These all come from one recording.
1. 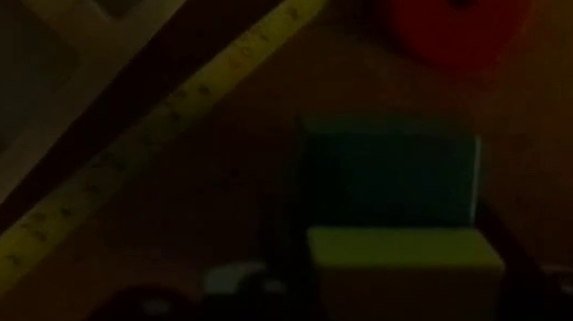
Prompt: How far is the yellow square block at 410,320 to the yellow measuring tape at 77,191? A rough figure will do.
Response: 10 centimetres or so.

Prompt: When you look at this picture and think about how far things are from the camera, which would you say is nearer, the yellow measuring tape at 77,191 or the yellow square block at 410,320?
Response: The yellow square block.

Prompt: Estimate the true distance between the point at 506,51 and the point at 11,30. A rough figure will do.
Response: Just about 13 centimetres.

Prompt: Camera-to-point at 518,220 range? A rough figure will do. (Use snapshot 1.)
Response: Close to 22 centimetres.

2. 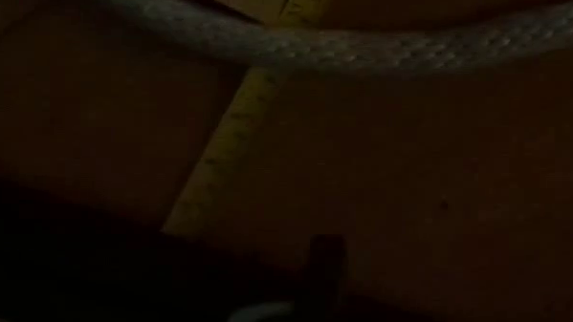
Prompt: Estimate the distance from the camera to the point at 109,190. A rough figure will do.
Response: That's 33 centimetres.

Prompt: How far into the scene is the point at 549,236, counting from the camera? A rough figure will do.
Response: Roughly 31 centimetres from the viewpoint.

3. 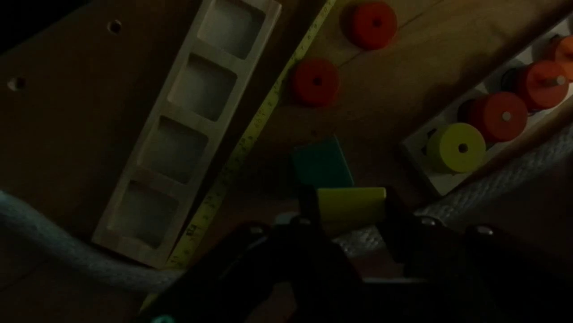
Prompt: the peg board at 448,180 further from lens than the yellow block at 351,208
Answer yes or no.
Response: yes

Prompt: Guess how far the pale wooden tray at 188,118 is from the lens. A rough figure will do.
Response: That's 24 centimetres.

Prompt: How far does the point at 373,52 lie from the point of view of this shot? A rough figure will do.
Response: Somewhere near 27 centimetres.

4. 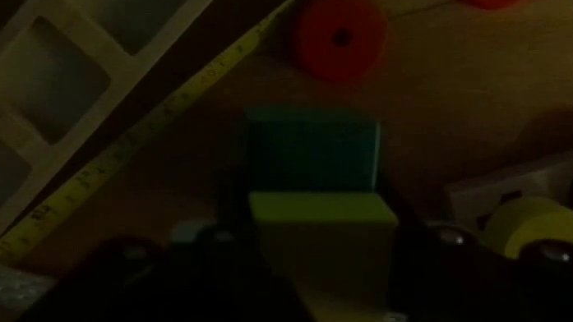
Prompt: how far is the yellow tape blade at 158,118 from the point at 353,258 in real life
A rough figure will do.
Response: I'd say 13 centimetres.

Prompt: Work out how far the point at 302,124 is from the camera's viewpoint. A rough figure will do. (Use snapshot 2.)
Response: It's about 31 centimetres away.

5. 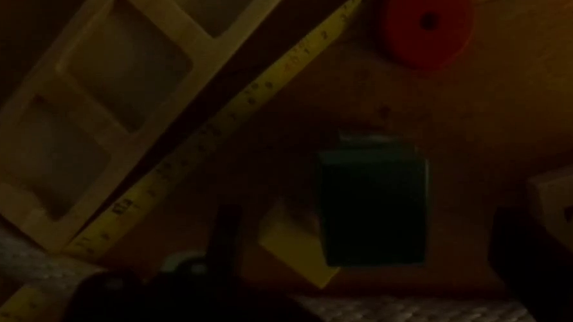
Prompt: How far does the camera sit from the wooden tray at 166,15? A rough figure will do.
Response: 18 centimetres.

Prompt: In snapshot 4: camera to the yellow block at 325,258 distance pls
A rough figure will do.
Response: I'd estimate 15 centimetres.

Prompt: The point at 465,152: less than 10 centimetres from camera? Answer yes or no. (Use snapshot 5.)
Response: no

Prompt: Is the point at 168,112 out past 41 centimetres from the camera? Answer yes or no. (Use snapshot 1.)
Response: no

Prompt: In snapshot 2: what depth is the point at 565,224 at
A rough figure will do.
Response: Looks like 31 centimetres.

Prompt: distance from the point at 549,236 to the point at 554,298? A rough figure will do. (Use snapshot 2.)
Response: About 4 centimetres, straight-line.

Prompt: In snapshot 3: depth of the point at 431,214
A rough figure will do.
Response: Roughly 26 centimetres.

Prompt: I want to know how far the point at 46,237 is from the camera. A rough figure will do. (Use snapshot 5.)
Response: The camera is 20 centimetres from the point at 46,237.

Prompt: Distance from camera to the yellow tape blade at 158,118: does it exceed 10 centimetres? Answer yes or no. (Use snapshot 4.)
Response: yes

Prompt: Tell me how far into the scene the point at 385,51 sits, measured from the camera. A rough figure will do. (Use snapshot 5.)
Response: Its depth is about 19 centimetres.

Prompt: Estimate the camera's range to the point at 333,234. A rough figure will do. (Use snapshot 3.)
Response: About 26 centimetres from the camera.

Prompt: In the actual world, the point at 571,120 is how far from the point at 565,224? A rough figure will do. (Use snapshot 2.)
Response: Somewhere around 5 centimetres.

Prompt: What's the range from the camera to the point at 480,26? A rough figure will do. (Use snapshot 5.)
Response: I'd say 19 centimetres.

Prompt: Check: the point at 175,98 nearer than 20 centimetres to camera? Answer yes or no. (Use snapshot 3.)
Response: no

